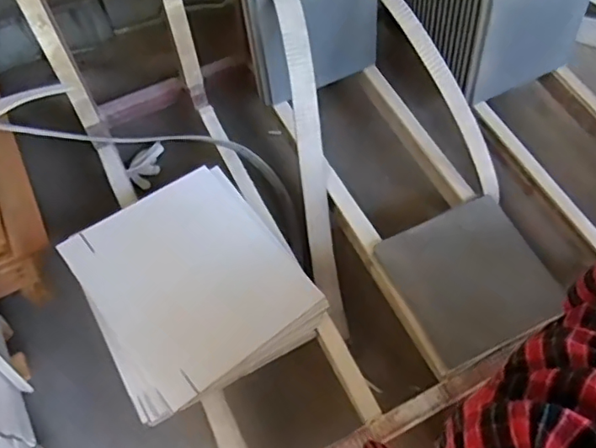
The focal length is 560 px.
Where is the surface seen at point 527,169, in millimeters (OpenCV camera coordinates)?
(552, -131, 1346)

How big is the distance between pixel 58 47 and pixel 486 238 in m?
0.994

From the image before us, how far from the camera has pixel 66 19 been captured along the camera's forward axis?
1.678 meters

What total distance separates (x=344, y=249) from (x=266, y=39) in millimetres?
518

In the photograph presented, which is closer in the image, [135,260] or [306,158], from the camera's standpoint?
[135,260]

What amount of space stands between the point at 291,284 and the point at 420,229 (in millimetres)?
304

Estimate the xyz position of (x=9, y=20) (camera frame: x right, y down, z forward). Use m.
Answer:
(-0.860, -0.606, 1.667)

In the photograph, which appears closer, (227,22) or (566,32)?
(566,32)

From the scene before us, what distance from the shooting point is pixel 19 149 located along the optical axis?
4.300ft

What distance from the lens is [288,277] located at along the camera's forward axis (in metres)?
1.150

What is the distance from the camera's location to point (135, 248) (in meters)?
1.115

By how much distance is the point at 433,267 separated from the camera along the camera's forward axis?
1185 mm

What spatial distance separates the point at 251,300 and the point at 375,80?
0.707 m

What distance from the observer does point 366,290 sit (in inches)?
51.57

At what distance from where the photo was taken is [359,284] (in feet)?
4.319

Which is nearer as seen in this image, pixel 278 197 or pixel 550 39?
pixel 278 197

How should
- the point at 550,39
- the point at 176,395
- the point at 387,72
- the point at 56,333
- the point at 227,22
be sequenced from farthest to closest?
1. the point at 227,22
2. the point at 550,39
3. the point at 387,72
4. the point at 56,333
5. the point at 176,395

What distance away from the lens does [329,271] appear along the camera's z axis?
1.324 meters

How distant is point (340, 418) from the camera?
1.209m

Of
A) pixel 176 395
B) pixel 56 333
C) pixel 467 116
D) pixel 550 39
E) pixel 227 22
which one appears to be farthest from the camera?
pixel 227 22

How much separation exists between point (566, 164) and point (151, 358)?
4.018 feet

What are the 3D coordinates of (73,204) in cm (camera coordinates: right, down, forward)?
(-56.8, -5.0, 141.6)

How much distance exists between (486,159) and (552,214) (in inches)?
9.00
